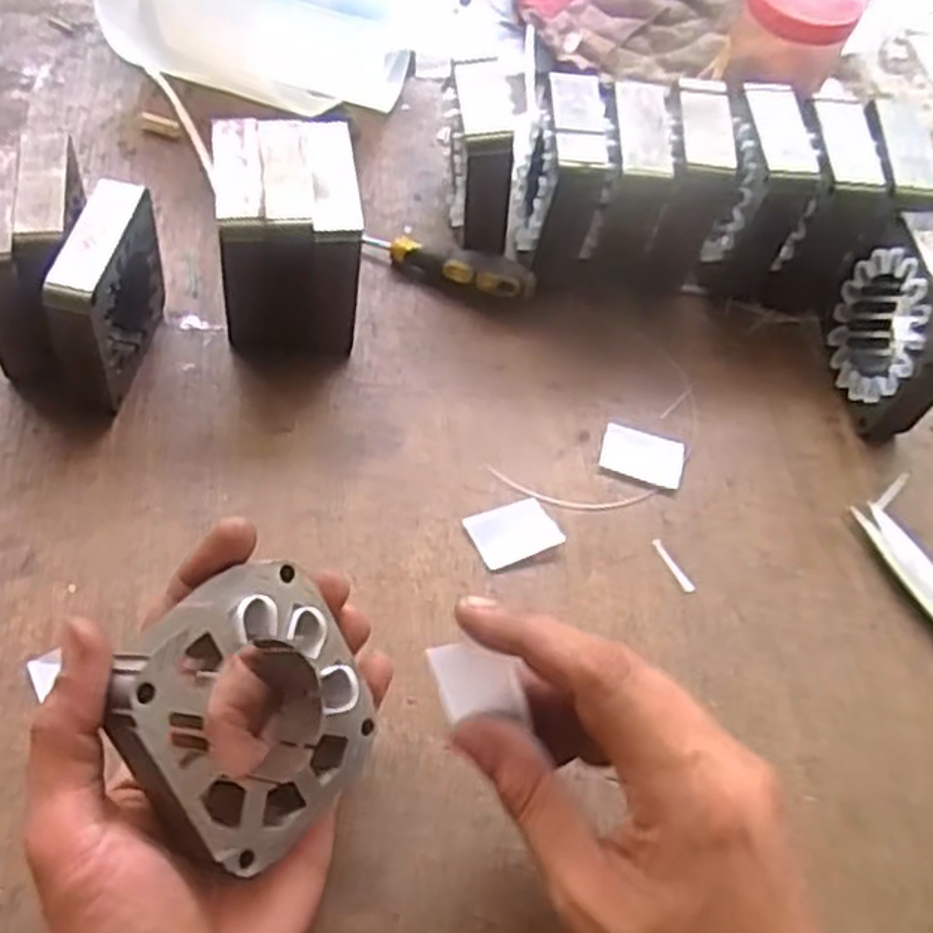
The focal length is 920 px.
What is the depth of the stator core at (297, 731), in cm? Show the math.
Edges: (172, 605), (312, 825)
Actual size ~ 8.4 cm
Size in the image = sqrt((312 - 172)**2 + (825 - 605)**2) = 261 px
Depth = focal length * actual size / size in the image = 920 * 8.4 / 261 = 29.6 cm
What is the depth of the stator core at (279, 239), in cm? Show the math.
Edges: (285, 119), (294, 357)
Actual size ~ 11.1 cm
Size in the image = sqrt((294 - 285)**2 + (357 - 119)**2) = 238 px
Depth = focal length * actual size / size in the image = 920 * 11.1 / 238 = 42.9 cm
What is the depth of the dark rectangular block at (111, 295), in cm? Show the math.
Edges: (149, 192), (64, 382)
Actual size ~ 9.2 cm
Size in the image = sqrt((149 - 64)**2 + (382 - 192)**2) = 208 px
Depth = focal length * actual size / size in the image = 920 * 9.2 / 208 = 40.7 cm
